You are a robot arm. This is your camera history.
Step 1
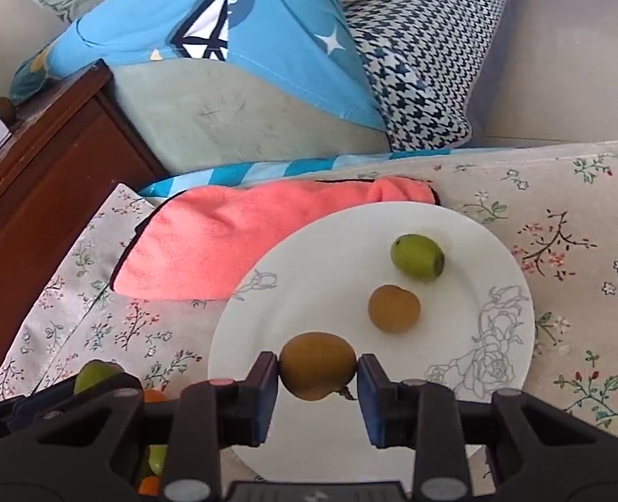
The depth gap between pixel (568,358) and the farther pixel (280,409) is 0.047 meters.
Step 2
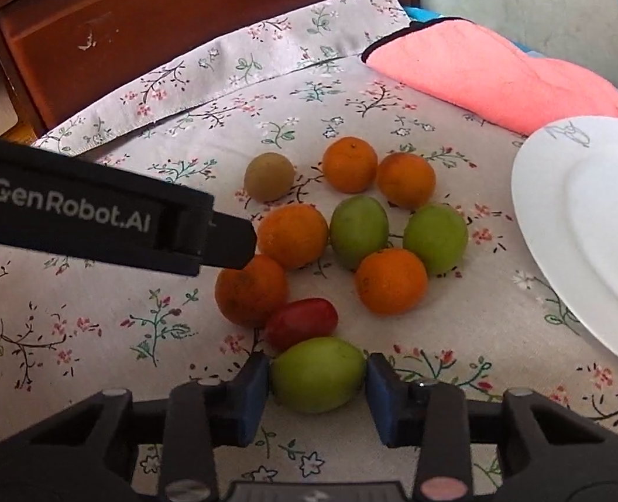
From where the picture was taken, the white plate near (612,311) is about 0.159 meters away.
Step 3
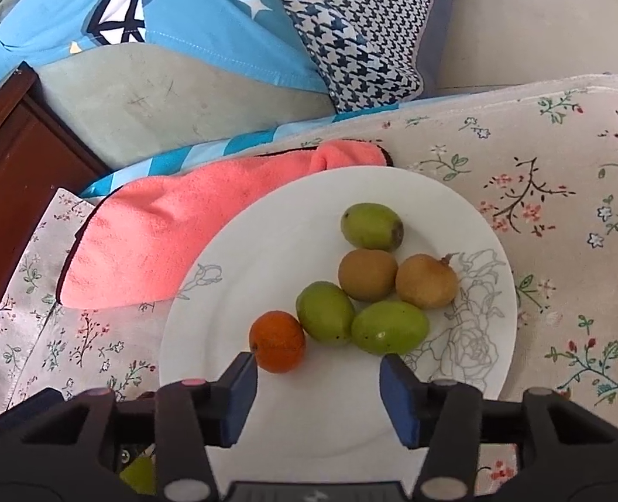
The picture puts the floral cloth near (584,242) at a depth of 0.196 meters.
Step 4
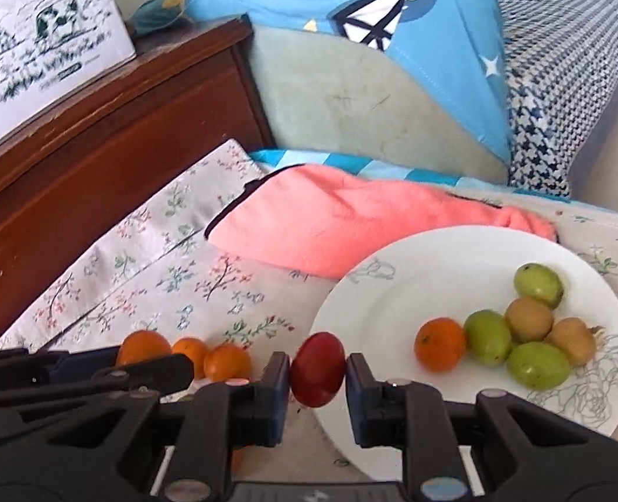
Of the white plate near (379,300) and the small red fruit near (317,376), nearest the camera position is the small red fruit.
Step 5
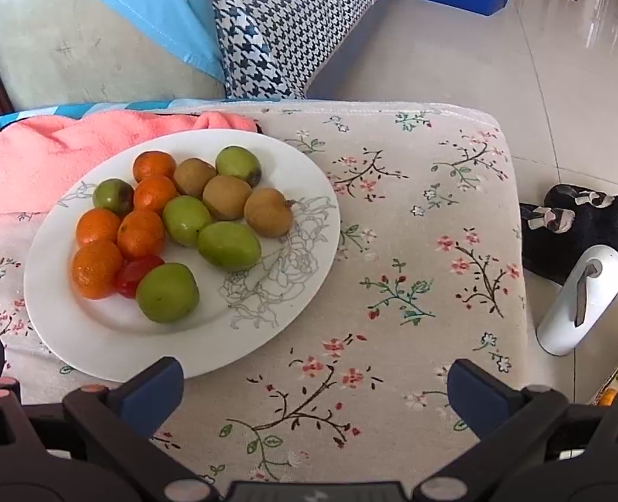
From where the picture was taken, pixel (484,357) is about 0.206 meters away.
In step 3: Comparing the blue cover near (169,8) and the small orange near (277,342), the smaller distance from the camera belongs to the small orange.
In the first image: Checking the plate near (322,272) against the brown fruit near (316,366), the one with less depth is the brown fruit.
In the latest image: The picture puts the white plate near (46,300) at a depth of 0.228 meters.
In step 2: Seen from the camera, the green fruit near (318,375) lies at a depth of 0.128 meters.
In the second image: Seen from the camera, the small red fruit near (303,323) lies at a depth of 0.171 meters.
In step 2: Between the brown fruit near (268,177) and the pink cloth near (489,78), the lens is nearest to the brown fruit.
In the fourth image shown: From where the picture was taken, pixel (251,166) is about 0.515 meters away.
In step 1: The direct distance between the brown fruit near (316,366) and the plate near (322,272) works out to 0.178 meters.
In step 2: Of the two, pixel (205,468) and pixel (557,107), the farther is pixel (557,107).
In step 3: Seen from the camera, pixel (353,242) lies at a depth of 0.237 meters.
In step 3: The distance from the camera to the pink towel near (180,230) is 0.310 meters.
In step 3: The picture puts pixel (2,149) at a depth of 0.393 meters.
